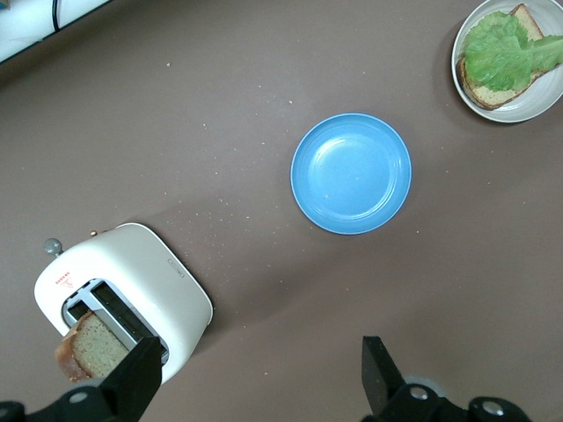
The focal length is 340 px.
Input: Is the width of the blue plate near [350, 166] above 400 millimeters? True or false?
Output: false
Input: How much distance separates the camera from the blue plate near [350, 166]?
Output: 57.0 centimeters
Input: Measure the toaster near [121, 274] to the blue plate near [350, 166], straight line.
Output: 38.2 centimeters
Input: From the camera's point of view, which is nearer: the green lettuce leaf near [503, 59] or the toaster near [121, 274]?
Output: the toaster
